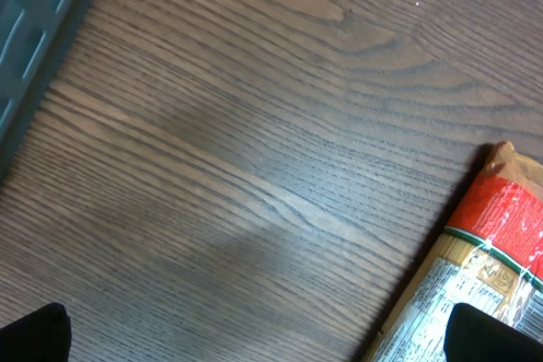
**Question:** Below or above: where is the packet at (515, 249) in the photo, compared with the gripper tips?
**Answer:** above

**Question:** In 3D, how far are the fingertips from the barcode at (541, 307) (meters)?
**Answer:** 0.207

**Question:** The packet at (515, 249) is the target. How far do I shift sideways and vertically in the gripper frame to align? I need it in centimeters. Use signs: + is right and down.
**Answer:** [+15.3, +4.5]

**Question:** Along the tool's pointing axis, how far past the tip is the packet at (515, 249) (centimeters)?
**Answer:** 9.9

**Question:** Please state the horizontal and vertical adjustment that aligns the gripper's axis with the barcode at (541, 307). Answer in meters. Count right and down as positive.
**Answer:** [+0.171, +0.078]

